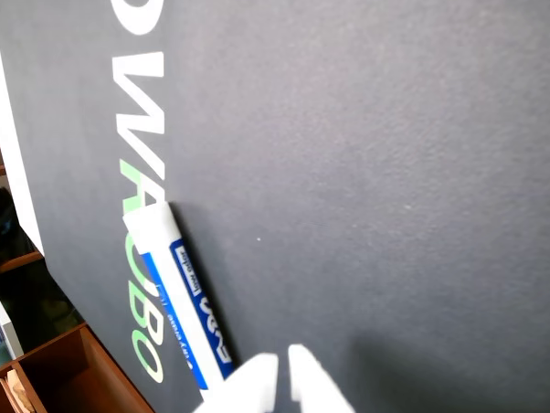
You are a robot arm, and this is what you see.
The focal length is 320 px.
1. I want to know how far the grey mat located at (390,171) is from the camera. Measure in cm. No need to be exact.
Roughly 7 cm
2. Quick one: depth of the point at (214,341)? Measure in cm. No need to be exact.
Roughly 13 cm
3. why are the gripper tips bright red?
They aren't red, the gripper tips are white.
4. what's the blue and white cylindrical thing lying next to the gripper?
a marker pen
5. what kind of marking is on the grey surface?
It has large printed letters in white and green.
